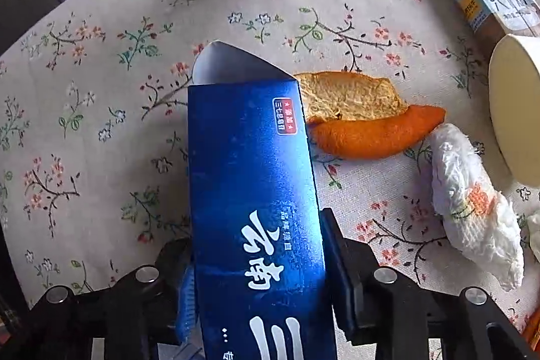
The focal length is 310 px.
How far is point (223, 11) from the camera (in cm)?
19.0
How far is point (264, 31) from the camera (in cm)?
18.3
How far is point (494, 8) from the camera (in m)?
0.141
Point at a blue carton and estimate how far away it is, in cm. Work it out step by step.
Position in the image: (259, 215)
Edges: (191, 241), (319, 225)
Apparent size = √((319 - 191)² + (241 - 225)²) = 129 px
Physical size ≈ 4.0 cm
Distance from the camera = focal length · physical size / apparent size = 310 · 4.0 / 129 = 9.6 cm
